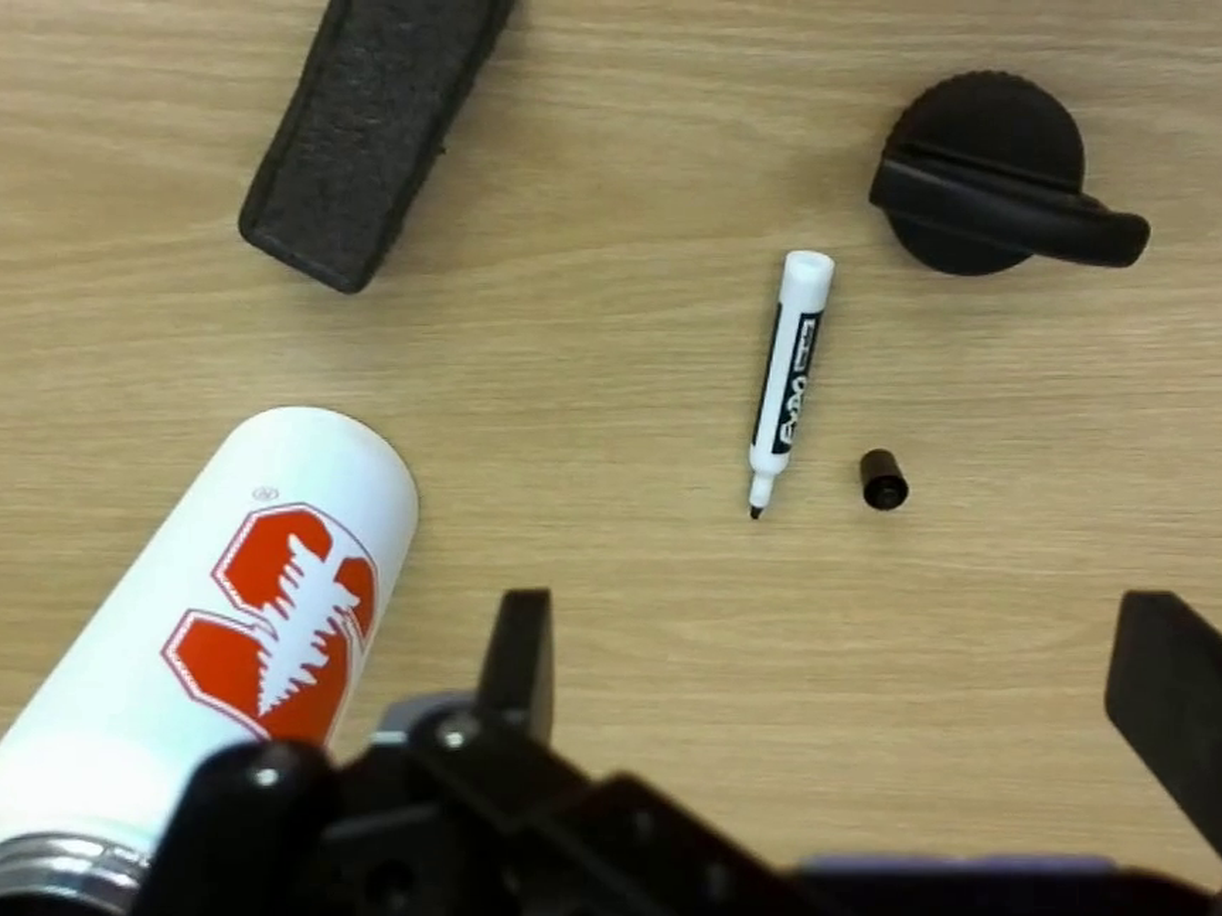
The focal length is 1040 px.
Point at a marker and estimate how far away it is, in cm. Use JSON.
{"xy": [789, 368], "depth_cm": 40.2}
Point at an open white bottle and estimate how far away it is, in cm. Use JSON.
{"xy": [143, 667], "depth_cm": 30.1}
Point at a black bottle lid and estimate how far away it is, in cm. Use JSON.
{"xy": [981, 176], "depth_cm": 33.4}
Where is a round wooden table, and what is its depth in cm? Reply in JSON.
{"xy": [598, 326], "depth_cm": 41.4}
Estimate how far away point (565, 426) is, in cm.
43.9
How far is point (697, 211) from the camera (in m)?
0.39
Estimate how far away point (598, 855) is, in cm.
8.8
